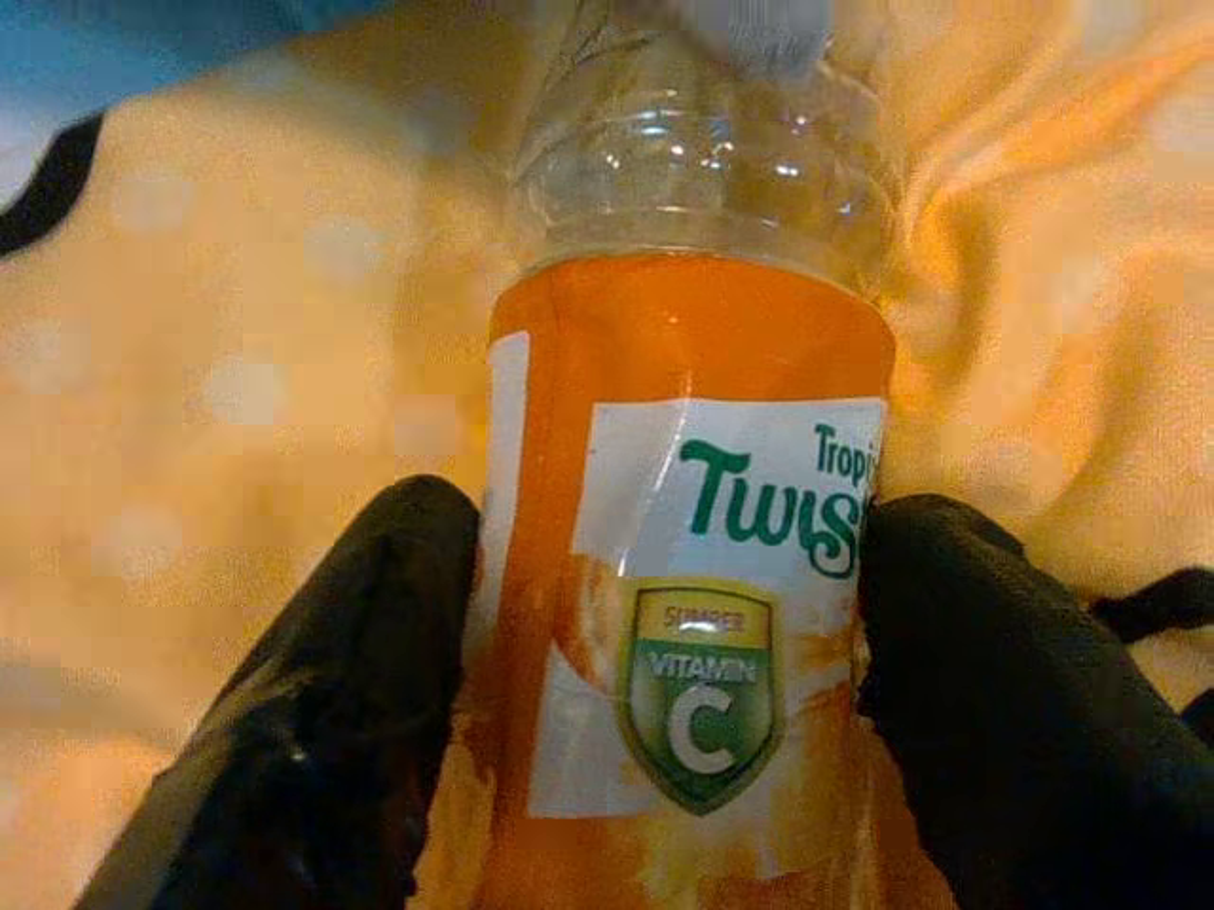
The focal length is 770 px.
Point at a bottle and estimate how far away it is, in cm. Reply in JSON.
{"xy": [693, 349], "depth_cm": 7.8}
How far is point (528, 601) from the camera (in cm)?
7.9
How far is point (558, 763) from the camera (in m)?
0.075
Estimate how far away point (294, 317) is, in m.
0.112
